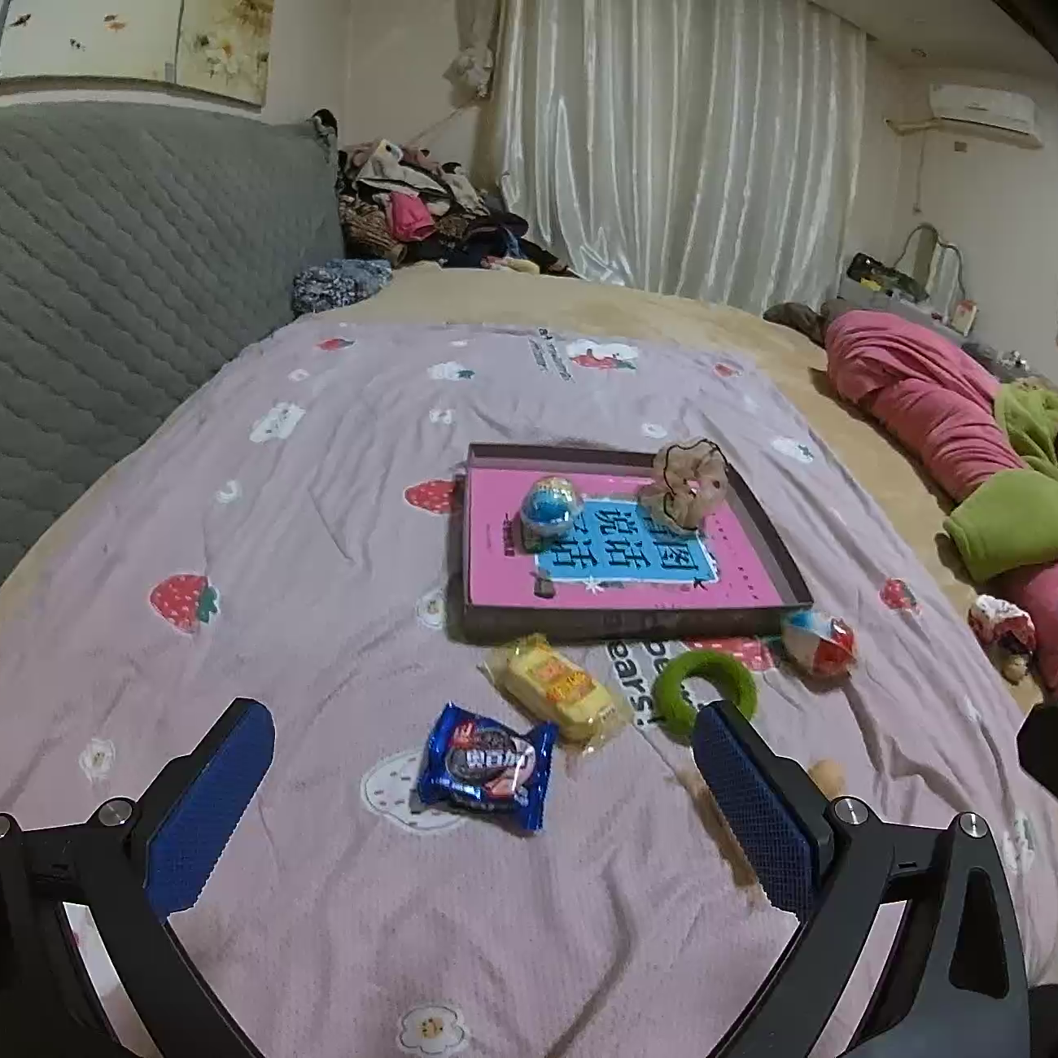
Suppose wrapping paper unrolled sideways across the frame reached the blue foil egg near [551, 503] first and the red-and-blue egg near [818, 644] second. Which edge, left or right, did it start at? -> left
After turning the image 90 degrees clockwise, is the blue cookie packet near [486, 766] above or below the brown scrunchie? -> above
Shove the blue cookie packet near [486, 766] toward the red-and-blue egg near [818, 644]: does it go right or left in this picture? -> right
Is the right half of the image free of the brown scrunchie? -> no
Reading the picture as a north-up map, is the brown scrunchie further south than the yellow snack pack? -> no
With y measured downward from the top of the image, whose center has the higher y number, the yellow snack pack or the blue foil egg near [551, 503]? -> the yellow snack pack
